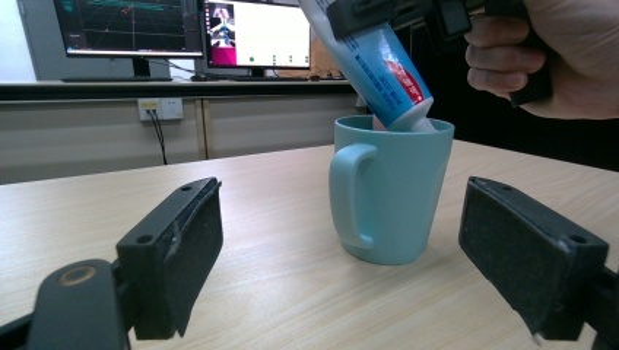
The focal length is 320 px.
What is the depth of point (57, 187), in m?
0.38
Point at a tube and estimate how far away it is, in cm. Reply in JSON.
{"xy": [370, 57], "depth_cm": 21.2}
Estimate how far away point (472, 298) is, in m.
0.20
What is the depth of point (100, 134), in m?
1.22
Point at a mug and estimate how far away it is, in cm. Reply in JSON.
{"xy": [387, 166], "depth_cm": 20.1}
